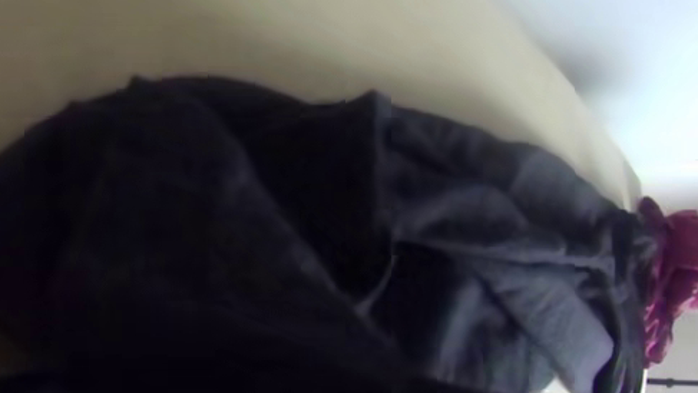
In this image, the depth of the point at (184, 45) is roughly 11.9 cm.
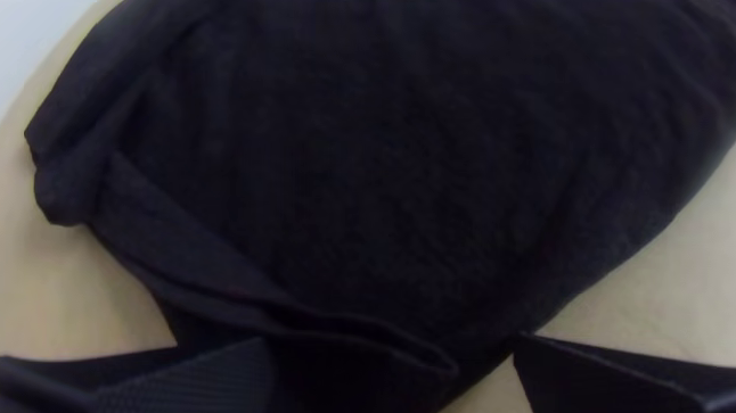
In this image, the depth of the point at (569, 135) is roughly 13.2 cm.
